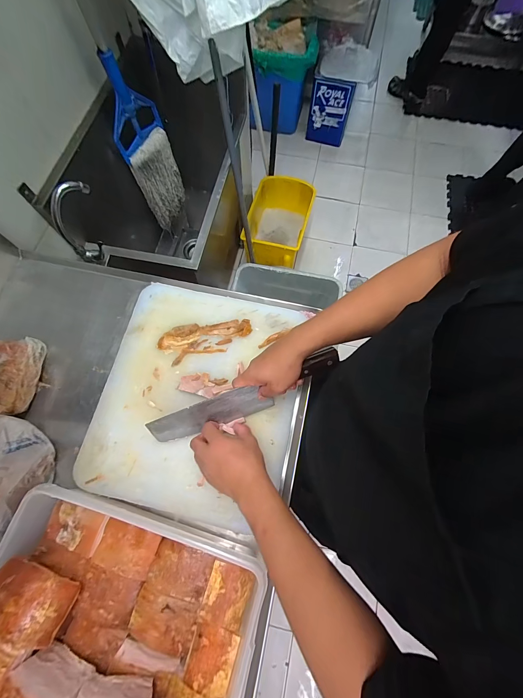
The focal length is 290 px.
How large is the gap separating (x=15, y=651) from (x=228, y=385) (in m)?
0.417

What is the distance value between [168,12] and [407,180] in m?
1.530

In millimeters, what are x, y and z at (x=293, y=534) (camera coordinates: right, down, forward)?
(38, 222, 344)

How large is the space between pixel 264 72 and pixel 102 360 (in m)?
1.785

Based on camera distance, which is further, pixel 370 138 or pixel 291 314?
pixel 370 138

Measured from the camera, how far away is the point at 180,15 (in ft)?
2.207

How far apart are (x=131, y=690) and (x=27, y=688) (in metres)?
0.115

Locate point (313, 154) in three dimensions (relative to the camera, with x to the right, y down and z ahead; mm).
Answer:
(324, -1216, 1797)

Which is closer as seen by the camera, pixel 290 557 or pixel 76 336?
pixel 290 557

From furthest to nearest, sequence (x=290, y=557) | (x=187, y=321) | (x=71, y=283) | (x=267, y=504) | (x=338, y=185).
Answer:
1. (x=338, y=185)
2. (x=71, y=283)
3. (x=187, y=321)
4. (x=267, y=504)
5. (x=290, y=557)

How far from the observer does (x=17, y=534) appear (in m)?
0.392

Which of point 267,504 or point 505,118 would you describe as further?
point 505,118

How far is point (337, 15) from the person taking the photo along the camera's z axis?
57.48 inches

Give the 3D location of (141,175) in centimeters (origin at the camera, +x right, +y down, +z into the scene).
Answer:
(-39.1, -56.3, 93.0)

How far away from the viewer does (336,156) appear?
1762 mm

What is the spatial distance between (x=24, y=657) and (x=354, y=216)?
192.9cm

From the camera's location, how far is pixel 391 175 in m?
1.735

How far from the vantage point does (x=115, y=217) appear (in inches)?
41.99

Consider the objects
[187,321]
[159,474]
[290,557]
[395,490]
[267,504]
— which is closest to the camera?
[395,490]

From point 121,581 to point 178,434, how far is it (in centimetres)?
21.0

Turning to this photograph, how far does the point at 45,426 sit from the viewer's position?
549 millimetres

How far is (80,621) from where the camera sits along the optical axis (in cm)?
39.9

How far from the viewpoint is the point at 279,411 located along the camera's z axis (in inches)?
19.97
